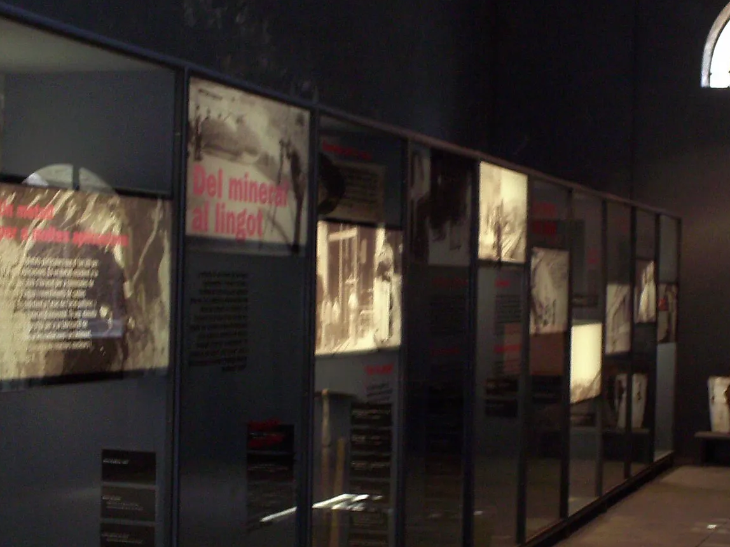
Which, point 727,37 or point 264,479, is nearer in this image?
point 264,479

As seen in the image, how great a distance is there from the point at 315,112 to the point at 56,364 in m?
1.73

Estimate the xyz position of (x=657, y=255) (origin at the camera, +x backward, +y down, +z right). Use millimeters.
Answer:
(-11504, -151, 2374)

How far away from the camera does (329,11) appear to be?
9.72 metres

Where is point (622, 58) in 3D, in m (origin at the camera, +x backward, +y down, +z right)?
(-13.38, -2.02, 2.41)

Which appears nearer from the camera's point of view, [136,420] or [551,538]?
[136,420]

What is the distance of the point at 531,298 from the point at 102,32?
268cm

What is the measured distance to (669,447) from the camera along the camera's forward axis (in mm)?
12522

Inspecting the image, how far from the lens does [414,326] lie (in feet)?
22.1

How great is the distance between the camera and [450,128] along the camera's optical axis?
494 inches

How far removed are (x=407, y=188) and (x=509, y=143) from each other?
794 cm

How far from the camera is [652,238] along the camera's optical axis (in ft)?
38.0

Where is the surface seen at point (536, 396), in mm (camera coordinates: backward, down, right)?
(-8138, 702, 978)

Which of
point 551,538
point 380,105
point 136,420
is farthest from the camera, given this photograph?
point 380,105

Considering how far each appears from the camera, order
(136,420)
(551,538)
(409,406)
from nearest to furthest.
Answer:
(136,420)
(409,406)
(551,538)

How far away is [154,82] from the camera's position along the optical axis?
4.18 m

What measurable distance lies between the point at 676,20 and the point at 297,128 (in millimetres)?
8968

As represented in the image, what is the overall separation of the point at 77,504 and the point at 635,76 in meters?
10.0

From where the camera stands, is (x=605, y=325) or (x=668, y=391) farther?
(x=668, y=391)

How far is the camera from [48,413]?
4.31m

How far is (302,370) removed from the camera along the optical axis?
5.10 meters

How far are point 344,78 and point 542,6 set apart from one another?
4240 mm

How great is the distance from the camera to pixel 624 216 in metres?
10.3
